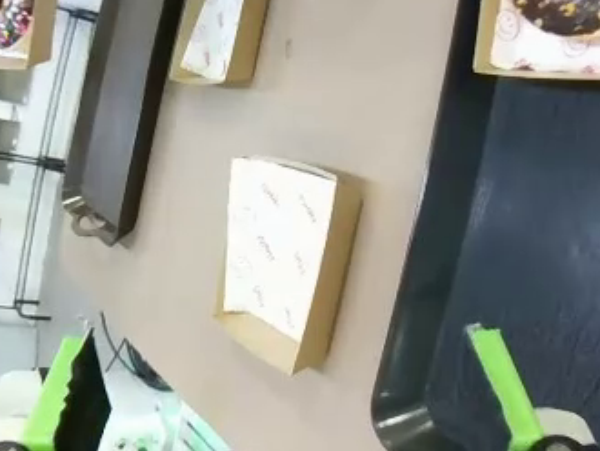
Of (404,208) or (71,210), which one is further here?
(71,210)

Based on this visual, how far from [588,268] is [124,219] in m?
0.59

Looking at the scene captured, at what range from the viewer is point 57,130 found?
12.640ft

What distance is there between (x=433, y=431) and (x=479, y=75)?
0.687 feet

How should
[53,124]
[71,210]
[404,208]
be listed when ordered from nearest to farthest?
1. [404,208]
2. [71,210]
3. [53,124]

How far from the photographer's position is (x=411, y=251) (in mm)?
379

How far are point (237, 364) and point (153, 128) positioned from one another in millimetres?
339

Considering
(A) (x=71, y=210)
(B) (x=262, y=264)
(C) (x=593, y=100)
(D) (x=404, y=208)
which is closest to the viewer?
(C) (x=593, y=100)

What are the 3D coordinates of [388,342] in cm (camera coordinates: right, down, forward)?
(5.2, 7.0, 38.6)

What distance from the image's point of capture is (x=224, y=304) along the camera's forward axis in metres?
0.57

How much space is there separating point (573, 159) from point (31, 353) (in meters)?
4.18

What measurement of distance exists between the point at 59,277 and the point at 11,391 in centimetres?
303.9

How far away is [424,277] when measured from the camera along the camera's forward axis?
380 millimetres

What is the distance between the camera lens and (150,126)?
0.78 metres

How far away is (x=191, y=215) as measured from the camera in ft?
2.21

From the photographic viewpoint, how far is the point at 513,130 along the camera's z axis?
35.5 cm

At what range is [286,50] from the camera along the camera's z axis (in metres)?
0.56

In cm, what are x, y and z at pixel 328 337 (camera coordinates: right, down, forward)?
(2.1, 8.1, 47.3)

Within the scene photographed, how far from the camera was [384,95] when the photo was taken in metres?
0.46

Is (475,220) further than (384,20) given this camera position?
No

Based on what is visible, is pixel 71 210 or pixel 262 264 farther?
pixel 71 210

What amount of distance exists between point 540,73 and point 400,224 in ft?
0.49

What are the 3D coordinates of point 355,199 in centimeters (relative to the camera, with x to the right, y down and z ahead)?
(3.9, -1.8, 46.2)
